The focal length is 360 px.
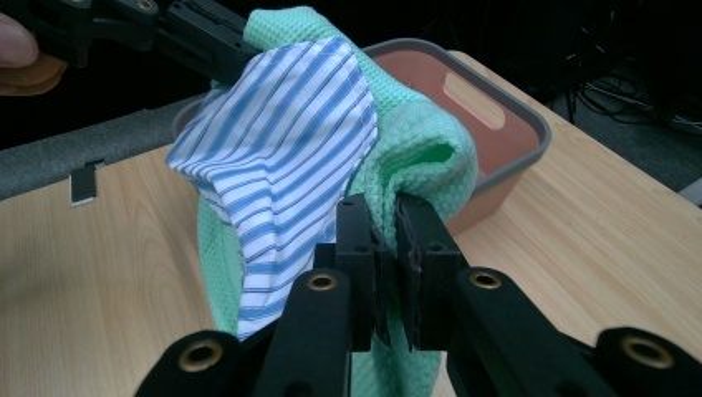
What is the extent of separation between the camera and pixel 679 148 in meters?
1.422

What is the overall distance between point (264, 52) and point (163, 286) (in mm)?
228

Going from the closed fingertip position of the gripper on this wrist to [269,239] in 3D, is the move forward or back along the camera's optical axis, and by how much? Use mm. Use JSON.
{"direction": "forward", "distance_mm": 21}

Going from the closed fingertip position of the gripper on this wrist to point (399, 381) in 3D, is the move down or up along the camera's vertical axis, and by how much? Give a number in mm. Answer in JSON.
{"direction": "down", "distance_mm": 38}

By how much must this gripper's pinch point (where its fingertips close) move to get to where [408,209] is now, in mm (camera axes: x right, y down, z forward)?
(6, -4, -22)

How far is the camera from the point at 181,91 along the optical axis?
1.416 meters

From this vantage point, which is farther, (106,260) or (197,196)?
(197,196)

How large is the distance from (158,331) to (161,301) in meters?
0.024

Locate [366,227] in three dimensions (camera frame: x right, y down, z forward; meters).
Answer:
(0.004, 0.007, 0.085)

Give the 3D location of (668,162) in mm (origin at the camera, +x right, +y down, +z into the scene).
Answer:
(1218, -135, 1369)

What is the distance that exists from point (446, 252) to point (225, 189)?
105 mm

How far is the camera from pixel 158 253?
1.036 ft

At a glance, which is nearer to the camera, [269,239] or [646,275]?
[269,239]

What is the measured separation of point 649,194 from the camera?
0.370 m

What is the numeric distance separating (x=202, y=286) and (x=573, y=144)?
1.382 feet

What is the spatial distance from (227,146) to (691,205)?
1.468 feet

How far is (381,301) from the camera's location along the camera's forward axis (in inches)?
3.40

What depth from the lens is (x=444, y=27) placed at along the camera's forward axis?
1.360 meters

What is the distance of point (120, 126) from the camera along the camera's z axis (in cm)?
141.8

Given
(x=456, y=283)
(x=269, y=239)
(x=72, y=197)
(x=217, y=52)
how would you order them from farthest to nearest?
(x=72, y=197) > (x=217, y=52) > (x=269, y=239) > (x=456, y=283)

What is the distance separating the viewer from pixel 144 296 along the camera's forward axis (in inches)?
11.44

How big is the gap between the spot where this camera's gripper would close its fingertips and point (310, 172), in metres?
0.040

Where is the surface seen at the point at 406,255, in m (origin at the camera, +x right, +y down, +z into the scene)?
(0.013, 0.013, 0.082)

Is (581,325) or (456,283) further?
(581,325)

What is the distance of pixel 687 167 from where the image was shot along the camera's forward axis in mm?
1352

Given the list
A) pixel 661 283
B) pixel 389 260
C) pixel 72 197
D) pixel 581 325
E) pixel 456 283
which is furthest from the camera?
pixel 72 197

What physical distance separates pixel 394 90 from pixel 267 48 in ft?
0.205
